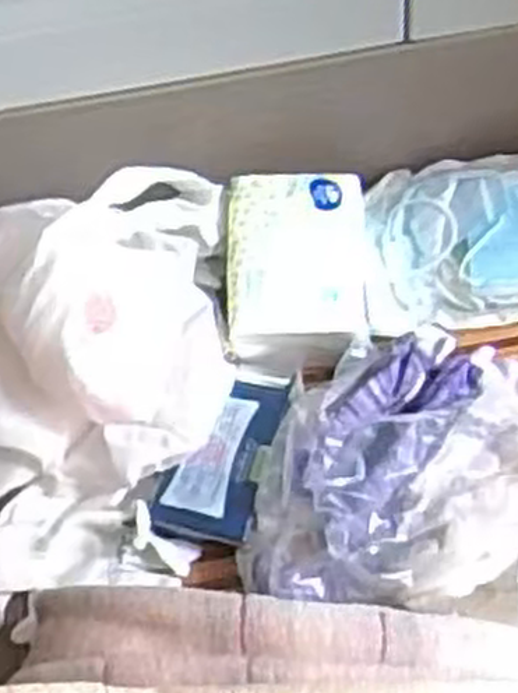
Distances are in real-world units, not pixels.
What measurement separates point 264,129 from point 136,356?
7.91 inches

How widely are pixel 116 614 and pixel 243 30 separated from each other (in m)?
0.375

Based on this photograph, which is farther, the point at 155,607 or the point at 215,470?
the point at 215,470

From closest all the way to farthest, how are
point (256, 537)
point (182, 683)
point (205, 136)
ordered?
point (182, 683) → point (256, 537) → point (205, 136)

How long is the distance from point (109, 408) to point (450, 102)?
32.9 centimetres

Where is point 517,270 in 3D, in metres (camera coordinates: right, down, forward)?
(0.186, -0.055, 0.788)

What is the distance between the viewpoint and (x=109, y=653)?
59.5 cm

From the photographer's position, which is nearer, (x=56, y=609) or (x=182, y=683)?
(x=182, y=683)

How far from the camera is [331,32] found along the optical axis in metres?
0.733

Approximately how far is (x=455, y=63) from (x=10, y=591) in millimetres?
464

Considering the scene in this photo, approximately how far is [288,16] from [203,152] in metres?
0.125

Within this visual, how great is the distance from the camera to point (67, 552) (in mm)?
718

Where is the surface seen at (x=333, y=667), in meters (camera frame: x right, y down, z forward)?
(0.039, 0.167, 0.566)

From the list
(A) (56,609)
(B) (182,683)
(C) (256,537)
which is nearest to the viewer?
(B) (182,683)

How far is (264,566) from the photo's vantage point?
2.272 ft

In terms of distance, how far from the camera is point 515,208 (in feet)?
2.606

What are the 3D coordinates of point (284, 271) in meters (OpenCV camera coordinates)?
(0.018, -0.051, 0.763)

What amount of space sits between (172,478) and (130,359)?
0.084 meters

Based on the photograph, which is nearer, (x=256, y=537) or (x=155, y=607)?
(x=155, y=607)

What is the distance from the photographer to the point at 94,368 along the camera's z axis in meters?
0.700

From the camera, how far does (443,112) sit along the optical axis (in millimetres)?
803

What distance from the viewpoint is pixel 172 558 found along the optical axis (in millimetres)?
718

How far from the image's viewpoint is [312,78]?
76.0 cm
